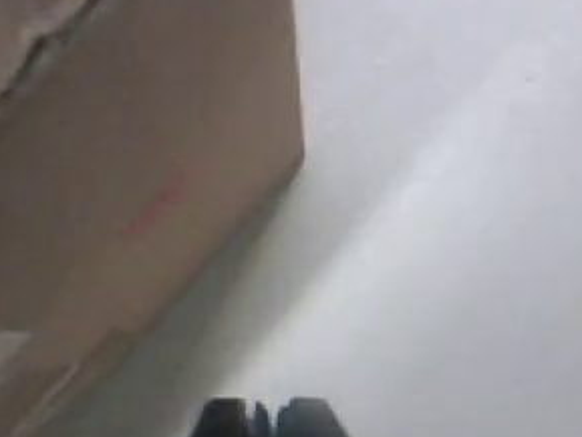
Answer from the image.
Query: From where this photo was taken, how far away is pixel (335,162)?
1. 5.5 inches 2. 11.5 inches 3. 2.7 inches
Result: 2
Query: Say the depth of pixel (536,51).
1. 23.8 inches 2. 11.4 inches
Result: 2
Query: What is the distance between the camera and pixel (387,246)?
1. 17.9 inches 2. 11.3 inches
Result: 2
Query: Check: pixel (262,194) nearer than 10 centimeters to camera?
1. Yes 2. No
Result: 2
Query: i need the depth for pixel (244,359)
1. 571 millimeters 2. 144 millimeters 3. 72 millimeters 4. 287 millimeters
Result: 4
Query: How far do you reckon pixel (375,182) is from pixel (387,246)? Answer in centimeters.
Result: 1.9 centimeters
